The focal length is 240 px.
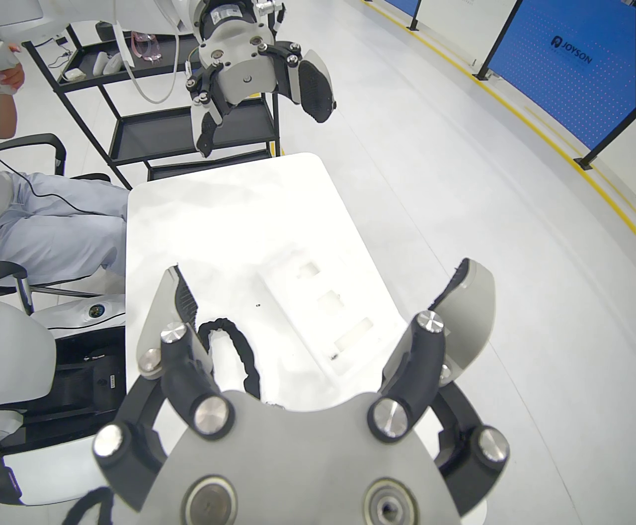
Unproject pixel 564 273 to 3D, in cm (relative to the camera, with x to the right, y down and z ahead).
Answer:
(152.8, 12.9, 130.8)

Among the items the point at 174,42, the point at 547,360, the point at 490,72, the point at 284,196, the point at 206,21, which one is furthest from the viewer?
the point at 490,72

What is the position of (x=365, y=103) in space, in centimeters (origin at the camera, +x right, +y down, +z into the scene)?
(45.8, -124.1, 193.3)

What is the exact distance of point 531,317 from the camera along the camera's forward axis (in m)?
1.176

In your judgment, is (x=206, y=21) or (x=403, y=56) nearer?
(x=206, y=21)

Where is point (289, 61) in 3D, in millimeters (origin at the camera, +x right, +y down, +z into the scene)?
(-19, -168, 202)

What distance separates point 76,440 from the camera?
58.3 centimetres

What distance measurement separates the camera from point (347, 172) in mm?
1552

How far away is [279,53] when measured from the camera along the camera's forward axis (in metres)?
0.206

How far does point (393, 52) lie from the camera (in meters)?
2.451

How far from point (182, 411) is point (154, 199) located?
29.44 inches

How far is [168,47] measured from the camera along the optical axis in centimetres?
89.3

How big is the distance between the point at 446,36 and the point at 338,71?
61.19 inches

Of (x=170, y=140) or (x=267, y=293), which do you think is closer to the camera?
(x=267, y=293)

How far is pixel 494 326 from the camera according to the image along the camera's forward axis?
114.6 centimetres

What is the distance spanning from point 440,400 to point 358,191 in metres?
1.494

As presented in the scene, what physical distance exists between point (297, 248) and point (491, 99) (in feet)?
9.367

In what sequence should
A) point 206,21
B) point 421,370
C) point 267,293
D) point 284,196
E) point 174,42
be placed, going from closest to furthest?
point 421,370
point 206,21
point 267,293
point 284,196
point 174,42

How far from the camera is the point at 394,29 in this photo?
277.0 centimetres

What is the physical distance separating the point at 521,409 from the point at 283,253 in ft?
4.217

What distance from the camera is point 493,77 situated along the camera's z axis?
2308 mm

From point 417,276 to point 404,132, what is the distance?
3.933 ft

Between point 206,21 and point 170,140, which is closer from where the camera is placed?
point 206,21
